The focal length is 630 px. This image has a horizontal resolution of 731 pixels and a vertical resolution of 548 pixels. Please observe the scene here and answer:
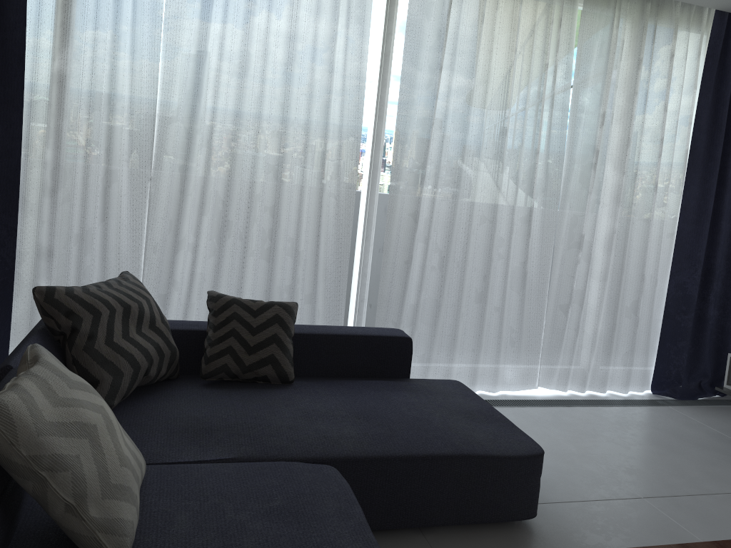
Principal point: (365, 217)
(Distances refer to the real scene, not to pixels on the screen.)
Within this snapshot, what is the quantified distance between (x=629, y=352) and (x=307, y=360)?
2346 millimetres

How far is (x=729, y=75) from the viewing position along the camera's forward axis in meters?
4.13

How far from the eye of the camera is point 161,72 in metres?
3.25

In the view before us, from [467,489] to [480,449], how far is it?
0.15 m

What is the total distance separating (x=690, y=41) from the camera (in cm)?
411

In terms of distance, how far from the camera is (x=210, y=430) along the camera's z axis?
2.17 meters

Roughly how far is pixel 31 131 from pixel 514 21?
268 cm

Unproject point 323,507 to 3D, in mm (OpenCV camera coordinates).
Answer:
(-119, 814, 1769)

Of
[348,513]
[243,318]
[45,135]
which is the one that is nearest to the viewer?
[348,513]

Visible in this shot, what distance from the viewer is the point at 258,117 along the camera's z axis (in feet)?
11.1

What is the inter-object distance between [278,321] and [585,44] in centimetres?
254

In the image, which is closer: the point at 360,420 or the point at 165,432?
the point at 165,432

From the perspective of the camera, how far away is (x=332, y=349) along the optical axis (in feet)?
9.69

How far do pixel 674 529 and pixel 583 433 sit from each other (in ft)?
3.05

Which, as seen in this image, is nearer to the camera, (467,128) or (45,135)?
(45,135)

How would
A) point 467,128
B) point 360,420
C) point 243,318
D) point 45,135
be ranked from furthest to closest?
point 467,128 → point 45,135 → point 243,318 → point 360,420

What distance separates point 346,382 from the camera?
9.27 ft

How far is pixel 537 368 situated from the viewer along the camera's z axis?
13.0 ft

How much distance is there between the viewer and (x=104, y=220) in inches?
126

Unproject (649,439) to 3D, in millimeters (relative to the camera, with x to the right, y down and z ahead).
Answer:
(1528, 1196, 3395)

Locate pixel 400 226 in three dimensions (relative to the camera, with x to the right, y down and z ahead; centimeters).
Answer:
(21, 5, 367)

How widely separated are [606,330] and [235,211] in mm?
2488

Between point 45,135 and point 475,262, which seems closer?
point 45,135
